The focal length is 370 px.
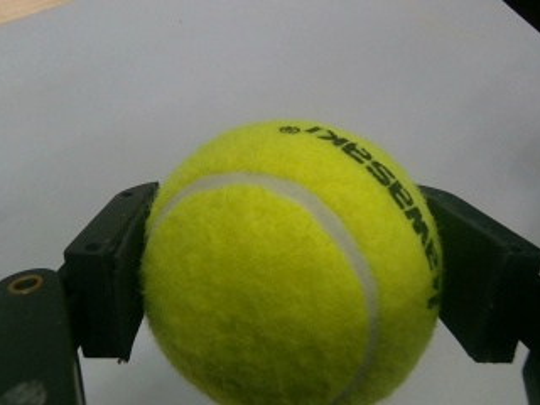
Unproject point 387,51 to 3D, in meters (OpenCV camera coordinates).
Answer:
(0.108, -0.141, 0.348)

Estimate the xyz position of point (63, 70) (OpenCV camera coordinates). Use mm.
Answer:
(-141, -90, 238)

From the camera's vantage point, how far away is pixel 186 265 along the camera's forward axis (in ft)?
0.195

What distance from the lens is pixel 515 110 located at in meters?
0.371

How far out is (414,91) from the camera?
1.108 ft

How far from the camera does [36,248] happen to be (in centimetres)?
19.3

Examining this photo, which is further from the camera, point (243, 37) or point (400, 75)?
point (400, 75)

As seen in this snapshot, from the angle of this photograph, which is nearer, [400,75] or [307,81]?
[307,81]

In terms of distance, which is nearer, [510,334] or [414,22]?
[510,334]

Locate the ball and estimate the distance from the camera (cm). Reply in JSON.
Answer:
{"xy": [291, 272], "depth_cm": 5.5}

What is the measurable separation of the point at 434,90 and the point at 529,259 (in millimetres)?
317

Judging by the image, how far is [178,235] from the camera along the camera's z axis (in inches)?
2.40

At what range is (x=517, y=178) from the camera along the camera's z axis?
334 millimetres

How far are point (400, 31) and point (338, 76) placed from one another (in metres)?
0.105

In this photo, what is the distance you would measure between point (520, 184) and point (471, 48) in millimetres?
156

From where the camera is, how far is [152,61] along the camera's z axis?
0.863 ft

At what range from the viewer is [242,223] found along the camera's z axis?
0.186 feet

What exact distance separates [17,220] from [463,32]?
1.445 feet
